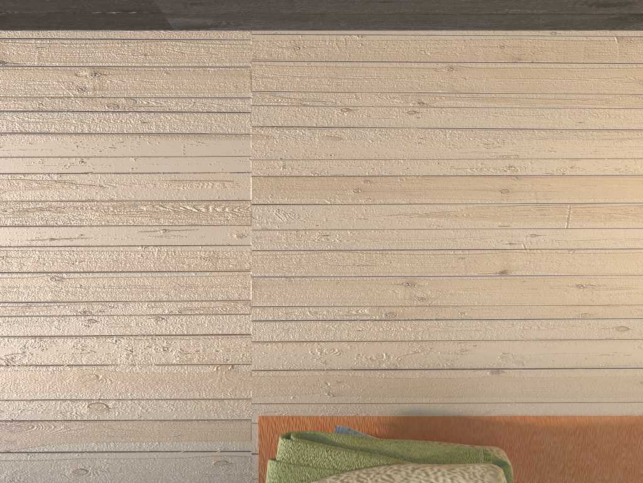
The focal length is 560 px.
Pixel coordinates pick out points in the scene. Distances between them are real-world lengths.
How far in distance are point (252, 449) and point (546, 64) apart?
0.79 metres

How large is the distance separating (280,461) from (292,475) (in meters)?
0.03

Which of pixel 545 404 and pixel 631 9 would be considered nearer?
pixel 631 9

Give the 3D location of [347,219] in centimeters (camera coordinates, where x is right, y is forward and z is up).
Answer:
(4, 91, 4)

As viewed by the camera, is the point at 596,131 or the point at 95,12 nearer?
the point at 95,12

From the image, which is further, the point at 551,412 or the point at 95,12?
the point at 551,412

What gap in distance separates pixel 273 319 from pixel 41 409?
0.41m

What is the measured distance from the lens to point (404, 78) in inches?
35.8

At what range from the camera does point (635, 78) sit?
911 millimetres

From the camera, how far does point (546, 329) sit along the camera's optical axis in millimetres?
911

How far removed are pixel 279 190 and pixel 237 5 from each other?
0.28 m

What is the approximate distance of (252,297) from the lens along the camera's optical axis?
2.99 ft

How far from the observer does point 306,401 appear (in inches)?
35.9

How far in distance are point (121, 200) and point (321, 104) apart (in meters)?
0.36

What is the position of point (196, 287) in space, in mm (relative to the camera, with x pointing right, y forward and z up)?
(-205, 911, -74)

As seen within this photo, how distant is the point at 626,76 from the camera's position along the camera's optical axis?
2.99ft

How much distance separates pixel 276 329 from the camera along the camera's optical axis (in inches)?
35.9

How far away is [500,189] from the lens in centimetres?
91

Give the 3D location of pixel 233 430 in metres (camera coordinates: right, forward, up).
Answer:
(-0.14, 0.91, -0.31)

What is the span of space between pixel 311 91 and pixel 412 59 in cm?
17

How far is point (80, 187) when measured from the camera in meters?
0.91
